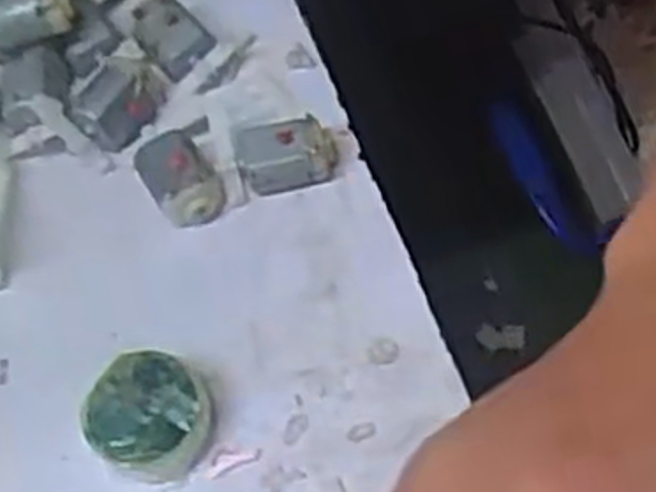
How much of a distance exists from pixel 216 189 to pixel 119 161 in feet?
0.127

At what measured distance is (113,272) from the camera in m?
0.371

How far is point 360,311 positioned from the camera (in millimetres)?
354

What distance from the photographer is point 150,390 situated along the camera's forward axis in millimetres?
333

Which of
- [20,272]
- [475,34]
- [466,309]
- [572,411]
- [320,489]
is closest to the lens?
[572,411]

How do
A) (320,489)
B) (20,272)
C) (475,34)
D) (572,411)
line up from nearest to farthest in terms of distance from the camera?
(572,411) → (320,489) → (20,272) → (475,34)

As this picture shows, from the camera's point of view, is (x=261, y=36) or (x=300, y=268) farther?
(x=261, y=36)

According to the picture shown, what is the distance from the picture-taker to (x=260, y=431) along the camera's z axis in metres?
0.340

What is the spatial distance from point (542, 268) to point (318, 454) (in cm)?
83.0

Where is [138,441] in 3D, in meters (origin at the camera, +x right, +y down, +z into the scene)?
(-0.051, 0.053, 0.328)

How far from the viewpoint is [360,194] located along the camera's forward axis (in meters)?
0.375

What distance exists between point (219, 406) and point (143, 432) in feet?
0.081

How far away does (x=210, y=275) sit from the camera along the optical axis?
1.196 ft

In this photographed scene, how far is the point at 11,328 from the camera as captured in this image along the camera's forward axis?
1.194 ft

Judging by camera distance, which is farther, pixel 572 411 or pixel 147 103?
pixel 147 103

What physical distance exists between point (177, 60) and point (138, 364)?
0.108m

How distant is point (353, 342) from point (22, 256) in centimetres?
10.6

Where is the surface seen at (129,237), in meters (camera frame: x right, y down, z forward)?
(-0.061, -0.003, 0.379)

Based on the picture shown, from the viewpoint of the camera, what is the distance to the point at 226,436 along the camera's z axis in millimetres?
340

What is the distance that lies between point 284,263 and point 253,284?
0.038 ft

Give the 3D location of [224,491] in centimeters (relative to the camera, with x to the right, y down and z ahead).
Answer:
(-2.8, 6.8, 33.4)

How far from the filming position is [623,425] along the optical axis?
216 mm

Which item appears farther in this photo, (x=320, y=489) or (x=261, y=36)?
(x=261, y=36)
